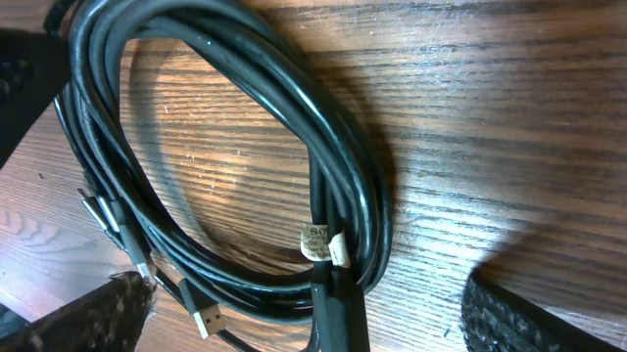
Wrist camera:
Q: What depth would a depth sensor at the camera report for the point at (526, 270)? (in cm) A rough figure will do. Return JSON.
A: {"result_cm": 9}
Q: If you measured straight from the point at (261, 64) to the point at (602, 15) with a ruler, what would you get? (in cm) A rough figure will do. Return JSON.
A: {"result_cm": 7}
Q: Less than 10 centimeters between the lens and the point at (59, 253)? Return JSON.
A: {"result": false}
